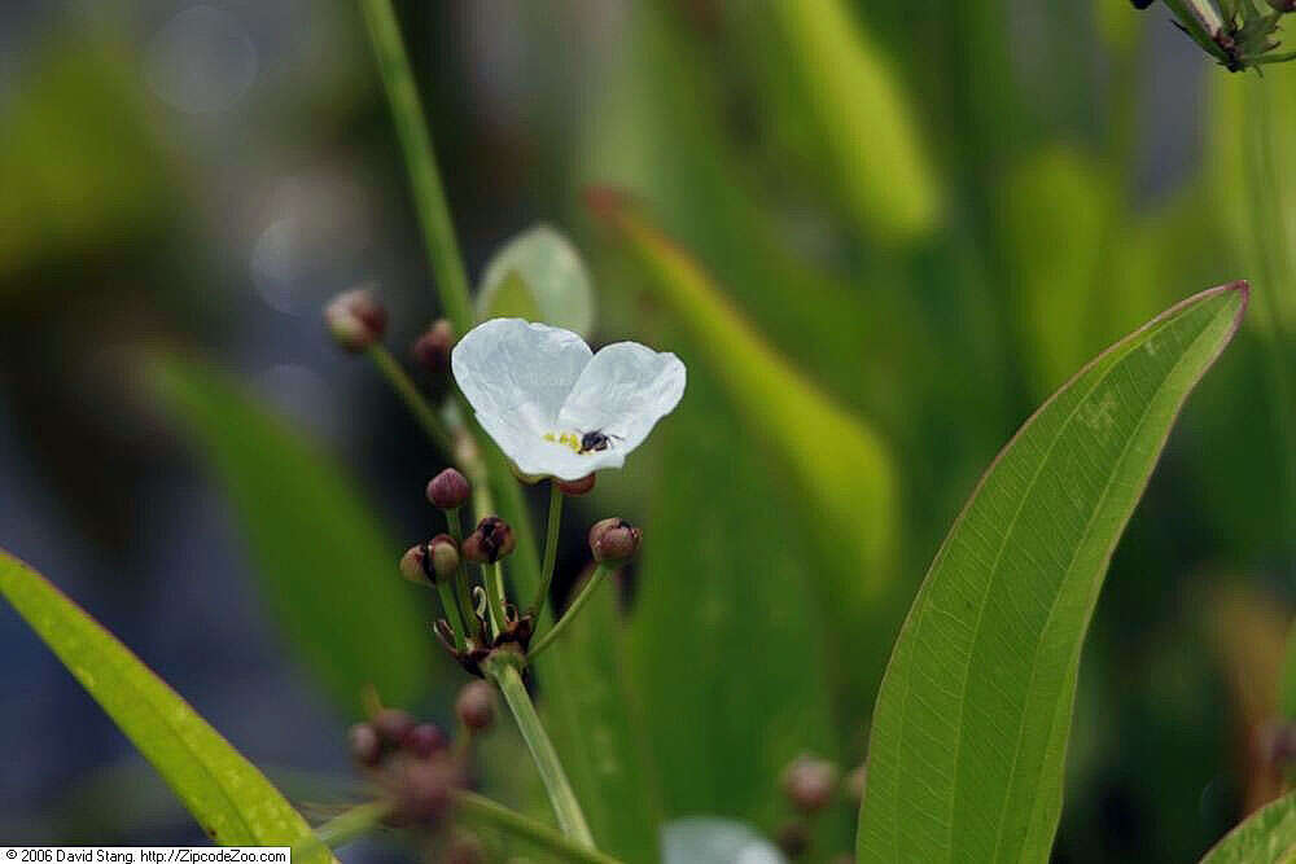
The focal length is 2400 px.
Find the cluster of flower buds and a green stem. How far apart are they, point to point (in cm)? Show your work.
Cluster of flower buds: at (486, 553), depth ≈ 27.5 cm
Green stem: at (541, 749), depth ≈ 27.3 cm
Difference in the image plane ≈ 2.3 cm
Depth difference = 27.5 − 27.3 = 0.2 cm
Straight-line distance = √(difference in the image plane² + depth difference²) = √(2.3² + 0.2²) = 2.3 cm
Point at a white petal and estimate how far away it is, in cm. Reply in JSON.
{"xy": [517, 373], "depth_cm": 27.5}
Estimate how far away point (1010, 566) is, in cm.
27.5
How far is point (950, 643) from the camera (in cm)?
27.8
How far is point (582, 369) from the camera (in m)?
0.280
